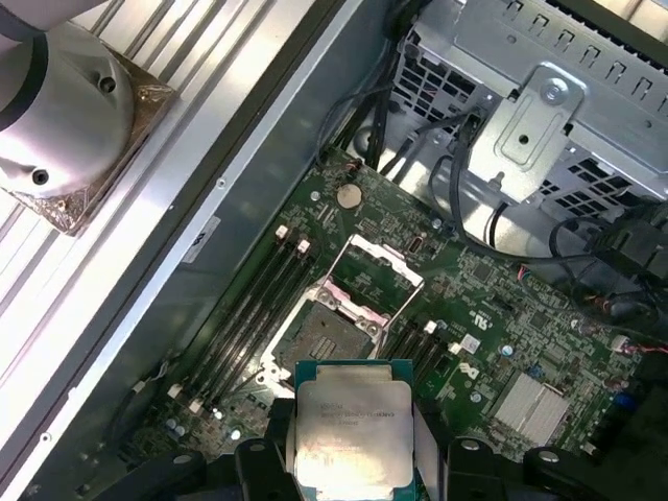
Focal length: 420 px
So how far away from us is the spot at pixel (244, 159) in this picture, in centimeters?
19.0
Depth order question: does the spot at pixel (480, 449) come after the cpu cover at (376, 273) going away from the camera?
no
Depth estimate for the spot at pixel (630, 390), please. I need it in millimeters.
316
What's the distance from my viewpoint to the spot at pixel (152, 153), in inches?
14.5
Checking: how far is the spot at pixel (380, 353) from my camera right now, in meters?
0.327
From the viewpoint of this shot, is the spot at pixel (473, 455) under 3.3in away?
no
